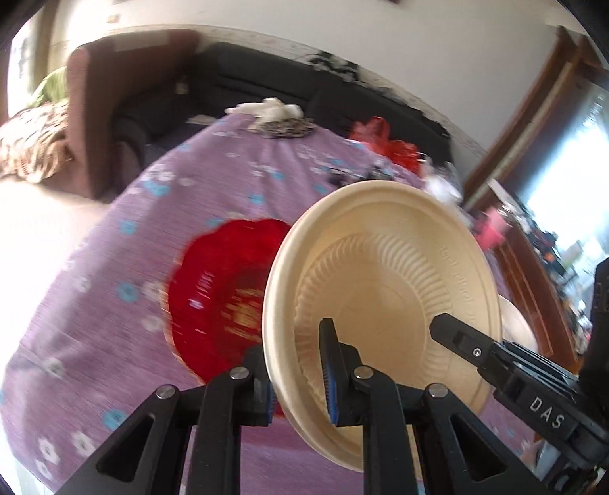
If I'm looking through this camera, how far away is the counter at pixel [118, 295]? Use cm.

18.7

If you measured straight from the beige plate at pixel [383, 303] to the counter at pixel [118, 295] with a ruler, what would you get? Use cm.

23.9

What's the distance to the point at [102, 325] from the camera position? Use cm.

16.2

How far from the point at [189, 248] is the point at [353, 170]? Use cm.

45.1

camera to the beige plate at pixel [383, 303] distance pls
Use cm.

14.1

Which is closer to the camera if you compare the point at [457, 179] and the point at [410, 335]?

point at [410, 335]

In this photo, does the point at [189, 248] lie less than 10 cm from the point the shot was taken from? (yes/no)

No.

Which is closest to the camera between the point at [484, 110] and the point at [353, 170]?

point at [353, 170]

